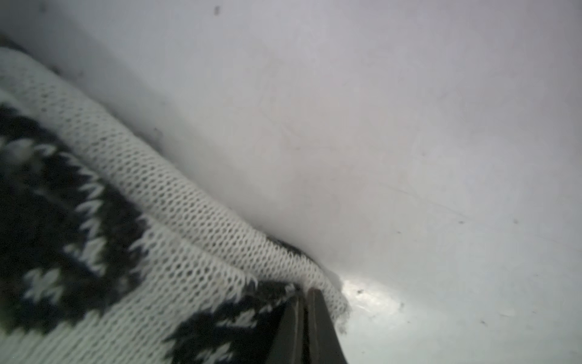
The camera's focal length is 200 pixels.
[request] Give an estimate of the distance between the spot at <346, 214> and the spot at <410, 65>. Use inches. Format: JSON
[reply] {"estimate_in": 2.6}
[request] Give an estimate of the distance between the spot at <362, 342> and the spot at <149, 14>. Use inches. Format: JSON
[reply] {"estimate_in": 6.8}
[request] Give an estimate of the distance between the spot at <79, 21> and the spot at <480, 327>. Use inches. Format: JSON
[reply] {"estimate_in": 9.0}
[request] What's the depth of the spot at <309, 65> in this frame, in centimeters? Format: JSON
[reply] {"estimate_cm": 8.6}
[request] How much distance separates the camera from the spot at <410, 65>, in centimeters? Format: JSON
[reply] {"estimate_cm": 8.7}
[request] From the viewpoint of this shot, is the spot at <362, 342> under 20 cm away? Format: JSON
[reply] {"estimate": true}
